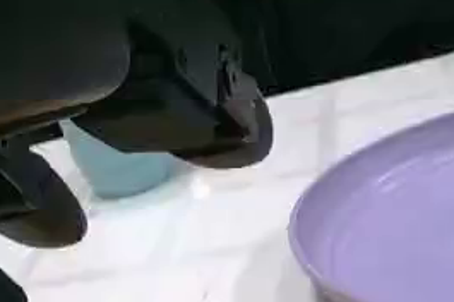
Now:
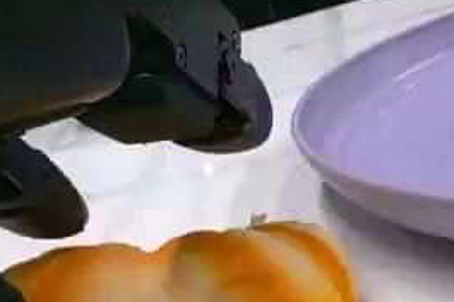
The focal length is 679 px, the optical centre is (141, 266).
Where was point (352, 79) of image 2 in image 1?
[342, 182]
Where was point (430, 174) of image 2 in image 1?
[407, 278]
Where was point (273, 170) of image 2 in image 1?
[272, 263]
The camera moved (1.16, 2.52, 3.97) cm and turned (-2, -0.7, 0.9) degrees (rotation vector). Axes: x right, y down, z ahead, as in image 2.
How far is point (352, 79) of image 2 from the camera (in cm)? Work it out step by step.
Same point in image 1: (342, 182)
Lens distortion: small
Without the rotation = (342, 182) rotated by (2, 0.7, -0.9) degrees = (351, 154)
Parallax in y = 154 - 79 = 75 px
Pixels from centre = 154 - 266 = -112 px
Depth = (focal length · move down - pixels from centre · move ahead) / parallax = (679 · 2.52 - (-112) · 3.97) / 75 = (1711.08 - (-444.64)) / 75 = 2155.72 / 75 = 28.7 cm
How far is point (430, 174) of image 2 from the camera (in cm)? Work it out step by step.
Same point in image 1: (407, 278)
Lens distortion: small
Without the rotation = (407, 278) rotated by (2, 0.7, -0.9) degrees = (417, 250)
Parallax in y = 250 - 174 = 76 px
Pixels from centre = 250 - 266 = -16 px
Depth = (focal length · move down - pixels from centre · move ahead) / parallax = (679 · 2.52 - (-16) · 3.97) / 76 = (1711.08 - (-63.52)) / 76 = 1774.6 / 76 = 23.3 cm
